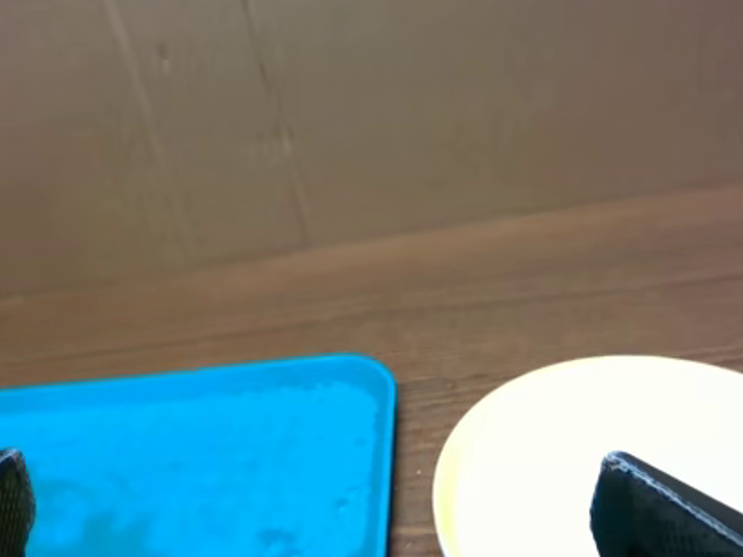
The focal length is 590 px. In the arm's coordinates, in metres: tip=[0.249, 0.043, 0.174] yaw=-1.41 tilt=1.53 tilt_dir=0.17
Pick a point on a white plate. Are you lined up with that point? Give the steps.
White plate: at (731, 433)
Where the gripper would land if lowered vertically: below the image
Error right in the image ≈ 0.169 m
Error up in the image ≈ 0.151 m
Image right, in the arm's axes = (cos(yaw), sin(yaw)) = (cos(-1.41), sin(-1.41)) = (0.160, -0.987)
Image up, in the arm's axes = (-sin(yaw), cos(yaw)) = (0.987, 0.160)
Move = error right × image right + error up × image up = 0.169 × (0.160, -0.987) + 0.151 × (0.987, 0.160) = (0.176, -0.143) m
Target = tip + move = (0.249, 0.043) + (0.176, -0.143) = (0.425, -0.100) m
Distance to move = √(0.176² + (-0.143)²) = 0.227 m
Lined up (within 0.02 m)? 0.227 ≥ 0.02, so no
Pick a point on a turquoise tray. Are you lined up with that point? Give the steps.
Turquoise tray: at (212, 469)
Where the gripper would land if lowered vertically: below the image
Error right in the image ≈ -0.112 m
Error up in the image ≈ 0.206 m
Image right, in the arm's axes = (cos(yaw), sin(yaw)) = (cos(-1.41), sin(-1.41)) = (0.160, -0.987)
Image up, in the arm's axes = (-sin(yaw), cos(yaw)) = (0.987, 0.160)
Move = error right × image right + error up × image up = -0.112 × (0.160, -0.987) + 0.206 × (0.987, 0.160) = (0.185, 0.144) m
Target = tip + move = (0.249, 0.043) + (0.185, 0.144) = (0.434, 0.187) m
Distance to move = √(0.185² + 0.144²) = 0.234 m
Lined up (within 0.02 m)? 0.234 ≥ 0.02, so no
